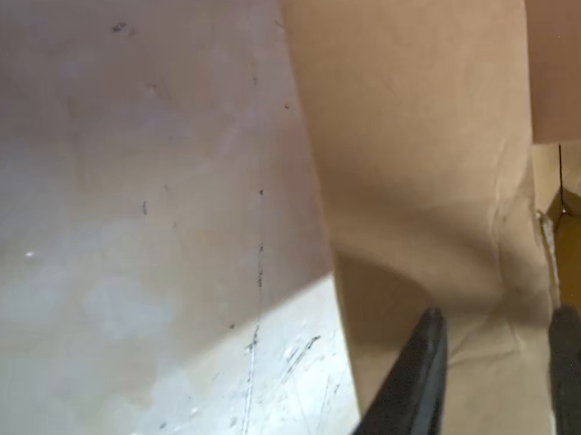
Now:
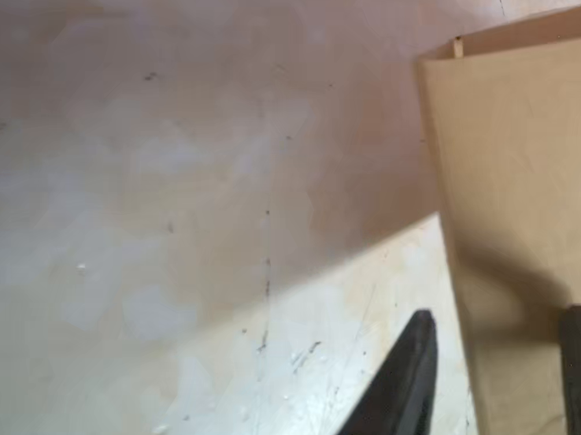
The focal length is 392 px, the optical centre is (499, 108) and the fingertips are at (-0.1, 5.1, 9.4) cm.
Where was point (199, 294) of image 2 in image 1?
[178, 285]
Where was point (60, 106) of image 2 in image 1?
[4, 57]
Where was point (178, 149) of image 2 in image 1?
[153, 117]
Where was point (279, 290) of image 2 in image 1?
[273, 280]
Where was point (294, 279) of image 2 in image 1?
[291, 268]
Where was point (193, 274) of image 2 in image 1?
[171, 262]
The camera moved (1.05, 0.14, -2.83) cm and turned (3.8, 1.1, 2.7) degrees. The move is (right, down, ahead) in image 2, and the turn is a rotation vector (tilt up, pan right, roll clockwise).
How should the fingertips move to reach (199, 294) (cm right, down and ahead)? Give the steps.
Match in image 1: (178, 285)
Lens distortion: small
Without the rotation = (178, 285) rotated by (-3.8, -1.1, -2.7) degrees = (163, 337)
Shift in y = 337 - 294 = 43 px
Pixels from centre = 337 - 108 = 229 px
Depth = (focal length * move down - pixels from centre * move ahead) / shift = (392 * 0.14 - 229 * (-2.83)) / 43 = (54.88 - (-648.07)) / 43 = 702.95 / 43 = 16.3 cm
Right of the camera ≈ -12.6 cm
Down from the camera ≈ 7.2 cm
From the fingertips = (right, down, depth) - fingertips = (-12.6, 7.2, 16.3) - (-0.1, 5.1, 9.4) = (-12.5, 2.1, 6.9) cm
If I closed now, would that point be between the fingertips? no
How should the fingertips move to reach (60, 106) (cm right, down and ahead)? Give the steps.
Match in image 1: (4, 57)
Lens distortion: small
Without the rotation = (4, 57) rotated by (-3.8, -1.1, -2.7) degrees = (-15, 106)
Shift in x = -15 - 60 = -75 px
Pixels from centre = -15 - 499 = -514 px
Depth = (focal length * move right - pixels from centre * move ahead) / shift = (392 * 1.05 - (-514) * (-2.83)) / (-75) = (411.6 - 1454.62) / (-75) = -1043.02 / (-75) = 13.9 cm
Right of the camera = (x - centre x) * depth / focal length = (60 - 499) * 13.9 / 392 = -15.6 cm
Down from the camera = (y - centre y) * depth / focal length = (106 - 108) * 13.9 / 392 = -0.1 cm
From the fingertips = (right, down, depth) - fingertips = (-15.6, -0.1, 13.9) - (-0.1, 5.1, 9.4) = (-15.5, -5.2, 4.5) cm
If I closed now, would that point be between the fingertips? no
